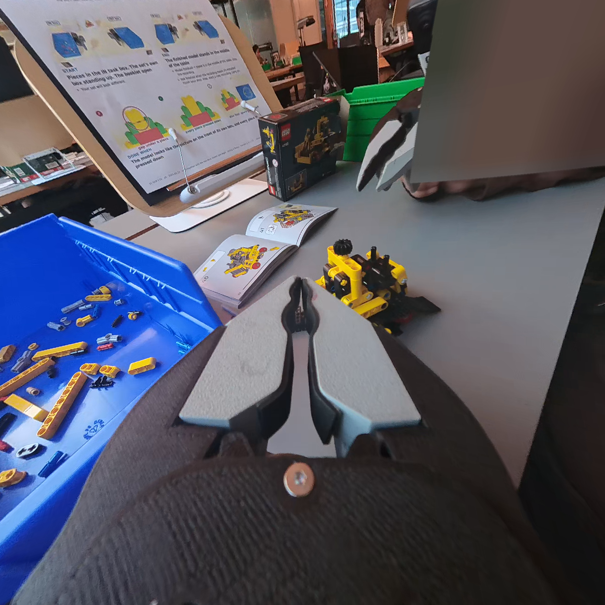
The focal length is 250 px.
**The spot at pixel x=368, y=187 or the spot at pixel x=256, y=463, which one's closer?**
spot at pixel x=256, y=463

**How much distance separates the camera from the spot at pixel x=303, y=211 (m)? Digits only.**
0.387

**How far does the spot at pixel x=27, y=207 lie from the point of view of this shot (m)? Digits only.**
1.300

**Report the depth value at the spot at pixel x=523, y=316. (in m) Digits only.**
0.201

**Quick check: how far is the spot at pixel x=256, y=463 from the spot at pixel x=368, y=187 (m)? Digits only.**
0.466

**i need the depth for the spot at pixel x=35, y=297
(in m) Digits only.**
0.299

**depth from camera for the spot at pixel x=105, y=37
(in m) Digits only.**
0.326

